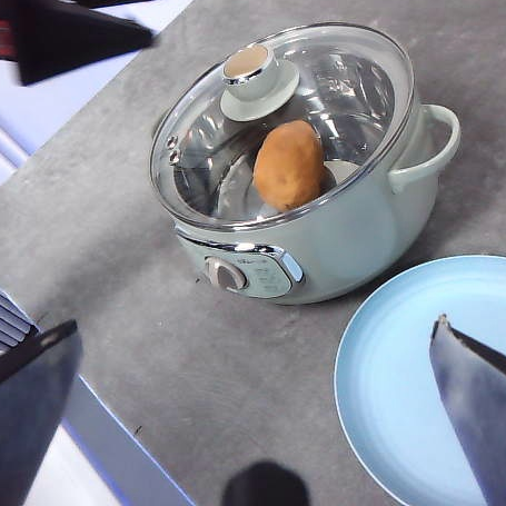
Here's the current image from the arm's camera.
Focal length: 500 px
<question>Does the lid lie within pixel columns width / 2 to width?</question>
<answer>yes</answer>
<question>Sweeping right in the camera image, does the gripper travel away from or toward the lid?</question>
<answer>toward</answer>
